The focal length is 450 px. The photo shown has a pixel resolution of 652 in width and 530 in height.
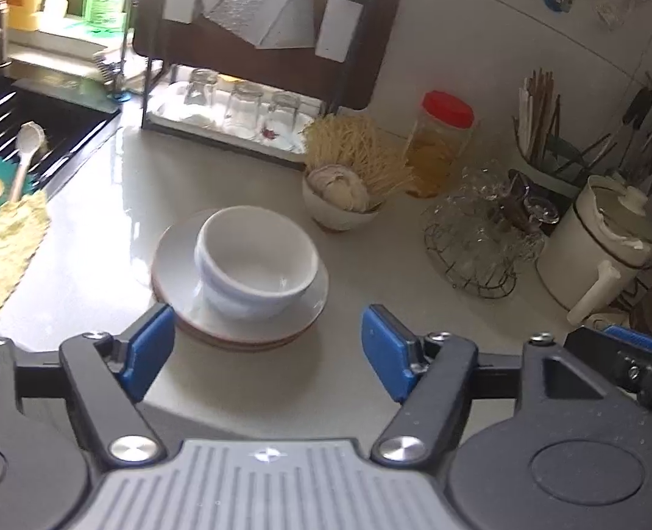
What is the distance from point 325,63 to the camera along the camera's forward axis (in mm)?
635

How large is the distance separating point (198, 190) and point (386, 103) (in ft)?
1.263

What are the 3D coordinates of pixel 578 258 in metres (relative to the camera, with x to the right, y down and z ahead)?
(0.412, 0.001, 0.664)

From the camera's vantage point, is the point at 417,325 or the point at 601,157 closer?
the point at 417,325

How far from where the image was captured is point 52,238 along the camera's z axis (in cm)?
47.2

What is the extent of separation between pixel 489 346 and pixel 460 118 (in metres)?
0.368

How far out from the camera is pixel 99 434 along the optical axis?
0.062 m

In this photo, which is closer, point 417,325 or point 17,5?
point 417,325

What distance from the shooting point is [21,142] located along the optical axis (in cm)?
63.0

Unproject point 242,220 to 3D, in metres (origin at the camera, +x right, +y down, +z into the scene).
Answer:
(-0.089, -0.047, 0.484)

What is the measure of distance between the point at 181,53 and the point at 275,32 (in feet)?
0.600

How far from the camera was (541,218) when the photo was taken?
0.634m

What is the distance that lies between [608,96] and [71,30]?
1102 mm

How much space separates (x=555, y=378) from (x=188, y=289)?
408mm

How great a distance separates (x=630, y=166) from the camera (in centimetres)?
73.1

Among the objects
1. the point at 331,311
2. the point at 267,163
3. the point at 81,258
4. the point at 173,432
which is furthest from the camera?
the point at 267,163

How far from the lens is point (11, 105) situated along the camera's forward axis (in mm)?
659

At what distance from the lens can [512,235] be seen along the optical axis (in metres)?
0.596

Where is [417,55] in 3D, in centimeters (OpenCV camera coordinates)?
(16.6, -35.5, 72.2)

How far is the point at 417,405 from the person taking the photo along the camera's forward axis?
7.8 cm

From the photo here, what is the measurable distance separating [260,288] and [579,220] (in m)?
0.521

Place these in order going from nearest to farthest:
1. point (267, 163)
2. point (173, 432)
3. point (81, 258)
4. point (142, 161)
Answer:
point (173, 432) < point (81, 258) < point (142, 161) < point (267, 163)
